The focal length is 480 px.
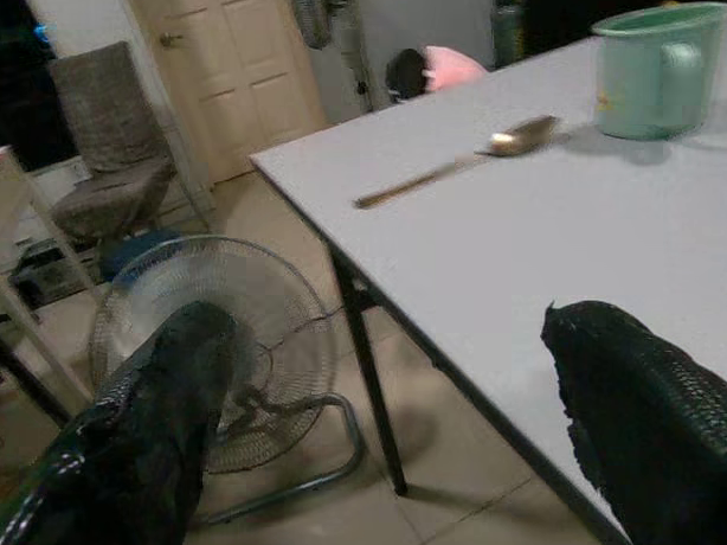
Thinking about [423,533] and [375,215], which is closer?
[375,215]

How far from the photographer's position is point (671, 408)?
64 mm

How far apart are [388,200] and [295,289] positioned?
1.625 feet

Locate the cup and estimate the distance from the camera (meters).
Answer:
(657, 68), 0.341 meters

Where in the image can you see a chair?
(105, 146)

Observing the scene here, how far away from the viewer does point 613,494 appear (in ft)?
0.259

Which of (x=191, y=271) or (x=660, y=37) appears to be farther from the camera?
(x=191, y=271)

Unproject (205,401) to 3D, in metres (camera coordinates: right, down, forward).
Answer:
(-0.027, 0.022, 0.082)

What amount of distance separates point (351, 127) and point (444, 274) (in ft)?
1.194

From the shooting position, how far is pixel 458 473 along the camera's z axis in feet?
2.978

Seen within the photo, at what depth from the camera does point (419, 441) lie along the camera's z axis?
0.978 metres

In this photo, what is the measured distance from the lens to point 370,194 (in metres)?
0.406

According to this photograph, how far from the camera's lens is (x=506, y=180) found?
371 mm

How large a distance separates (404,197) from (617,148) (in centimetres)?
16.8

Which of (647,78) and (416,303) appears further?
(647,78)

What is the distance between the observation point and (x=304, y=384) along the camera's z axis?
0.894m

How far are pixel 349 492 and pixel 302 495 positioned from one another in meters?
0.094

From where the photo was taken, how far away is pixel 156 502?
6.6 cm

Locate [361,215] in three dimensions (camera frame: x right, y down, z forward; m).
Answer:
(-0.002, -0.045, 0.378)
